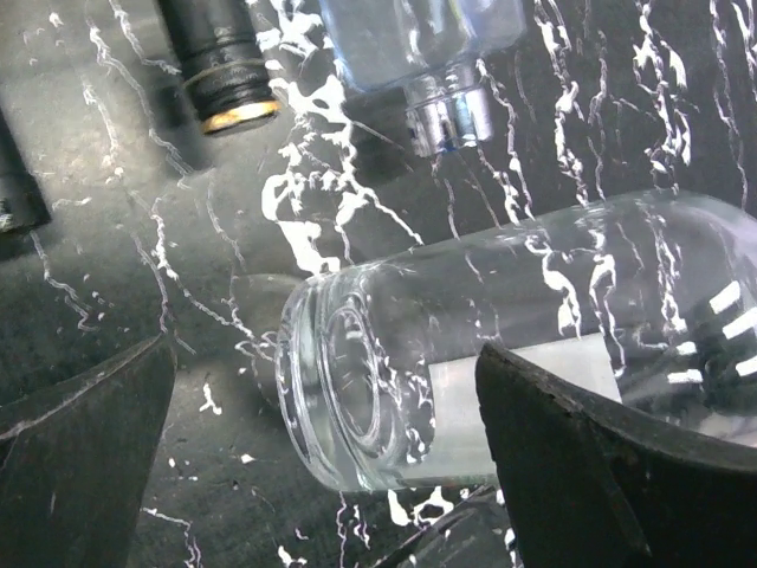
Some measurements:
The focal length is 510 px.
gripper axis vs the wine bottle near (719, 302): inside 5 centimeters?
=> No.
